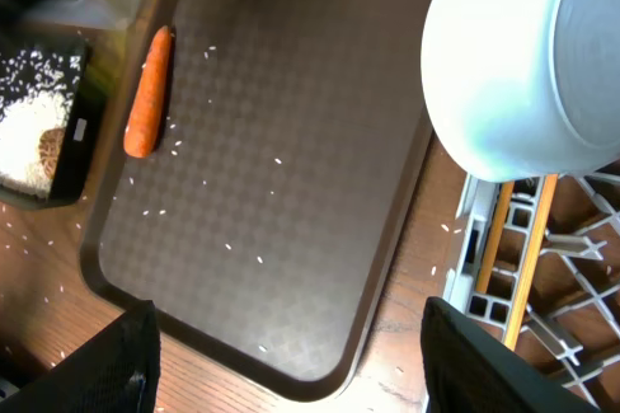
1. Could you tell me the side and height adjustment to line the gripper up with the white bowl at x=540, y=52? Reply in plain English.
95 mm right and 51 mm up.
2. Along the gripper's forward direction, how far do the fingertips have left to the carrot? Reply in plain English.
The carrot: 320 mm.
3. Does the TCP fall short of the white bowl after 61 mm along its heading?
yes
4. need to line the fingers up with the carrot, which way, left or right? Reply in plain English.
I'd say left.
